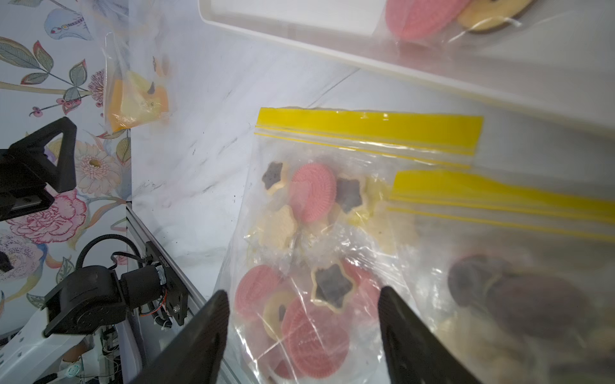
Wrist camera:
- In this picture, how far from the camera is the spot at (178, 329) in centimeters?
- ~40.5 centimetres
- Not the pixel distance, the real one: how far is the spot at (340, 292) from the spot at (77, 312) in centimeters?
- ~39.1 centimetres
- The spot at (513, 76) is how far from the spot at (180, 60) in centimeters?
- ~38.7 centimetres
- Compute the depth of the spot at (380, 317) in camera coordinates. [centimeters]
- ~10.0 centimetres
- Any idea how far the spot at (93, 115) is from the spot at (380, 317) in centimeters?
- ~73.2 centimetres
- How much distance separates the camera from the spot at (513, 76) in centimeters?
- ~9.6 centimetres
- Could you estimate how far the spot at (180, 60) is from the camera in centimeters?
- ~32.9 centimetres
- the camera and the spot at (77, 312) less than 20 centimetres apart?
- no
